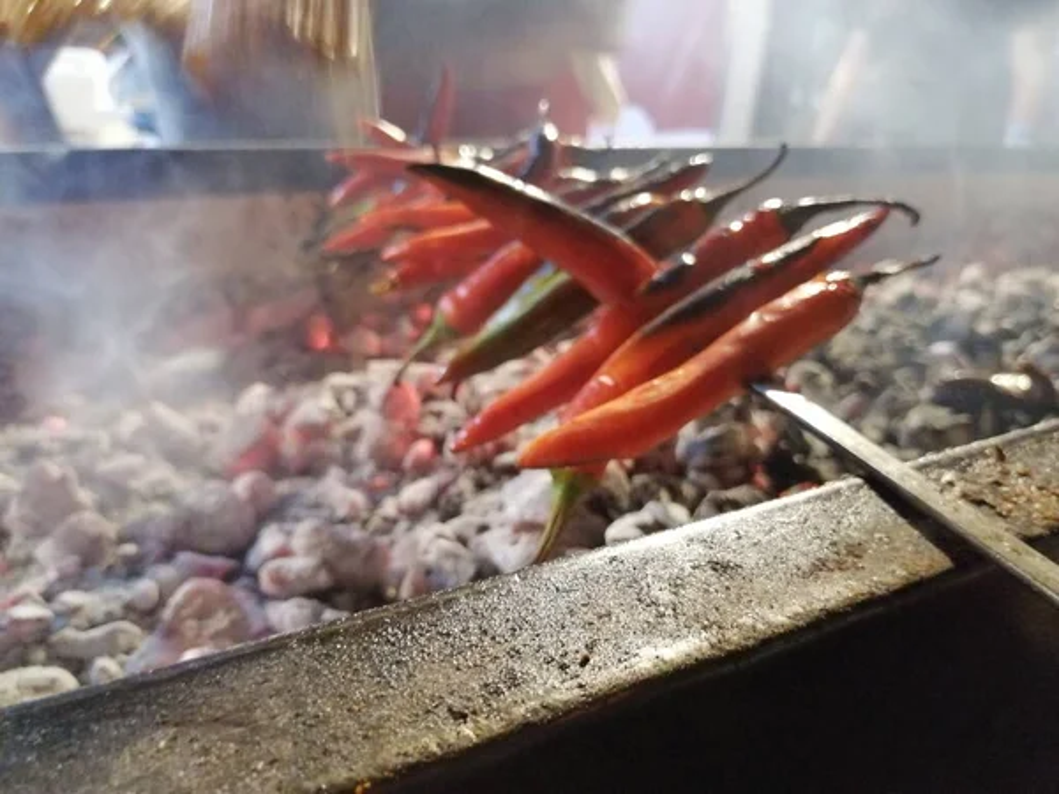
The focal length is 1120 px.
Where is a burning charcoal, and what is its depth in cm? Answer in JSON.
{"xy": [193, 625], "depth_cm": 27.3}
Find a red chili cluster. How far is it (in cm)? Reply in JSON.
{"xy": [606, 288], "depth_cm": 32.2}
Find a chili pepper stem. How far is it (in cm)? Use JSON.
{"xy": [562, 507], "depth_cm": 27.8}
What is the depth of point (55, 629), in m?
0.276
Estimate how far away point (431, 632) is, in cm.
21.7
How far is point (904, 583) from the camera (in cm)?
22.7
